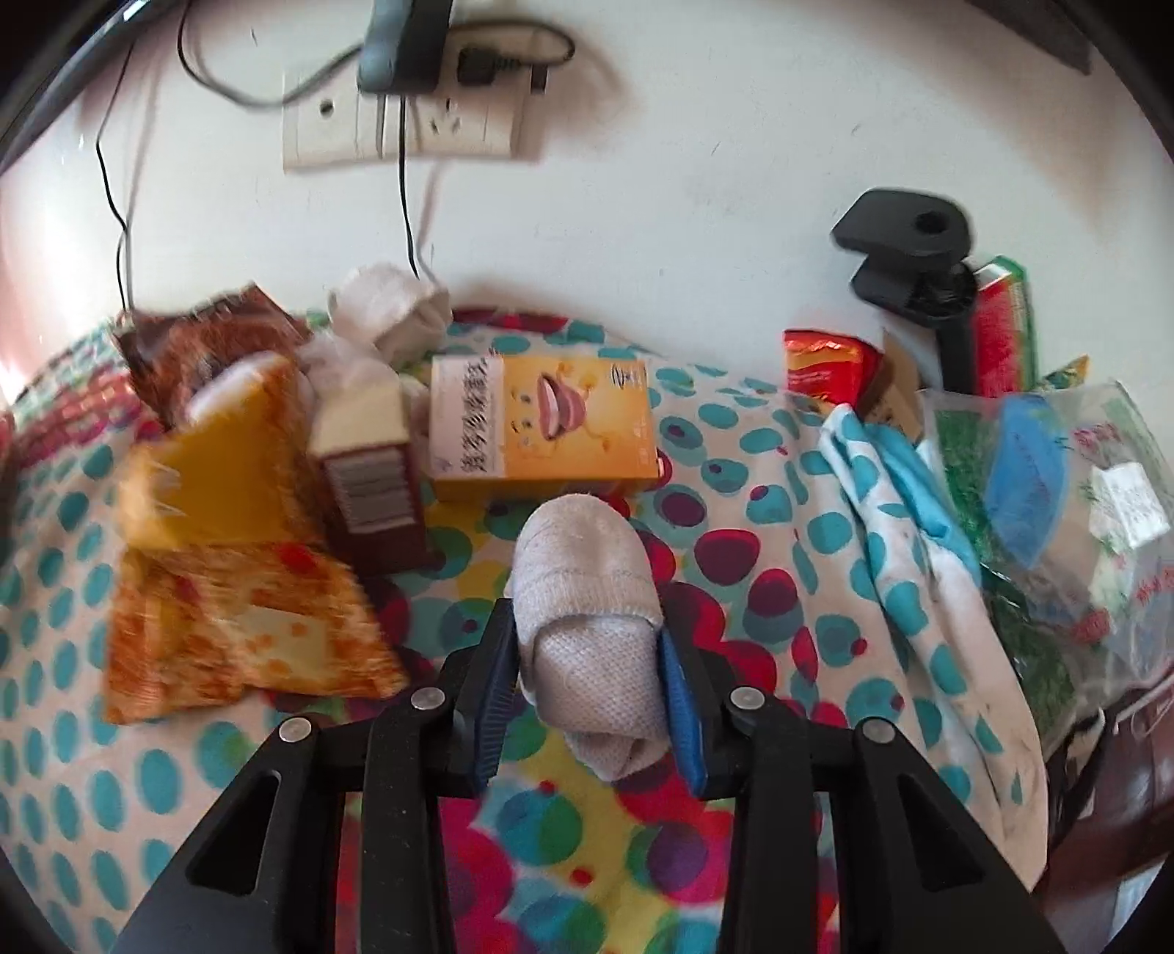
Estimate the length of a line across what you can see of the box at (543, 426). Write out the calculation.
True size ≈ 8.4 cm
Endpoints: (430, 429), (652, 425)
Size in pixels = √((652 − 430)² + (429 − 425)²) = 222 px
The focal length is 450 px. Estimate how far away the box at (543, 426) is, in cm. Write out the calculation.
Depth = focal length × true size / size in pixels = 450 × 8.4 / 222 = 17.0 cm
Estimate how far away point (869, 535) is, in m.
0.183
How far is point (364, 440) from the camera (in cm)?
11.1
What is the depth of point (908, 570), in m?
0.159
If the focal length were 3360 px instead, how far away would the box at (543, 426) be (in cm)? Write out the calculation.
Depth = focal length × true size / size in pixels = 3360 × 8.4 / 222 = 127.1 cm
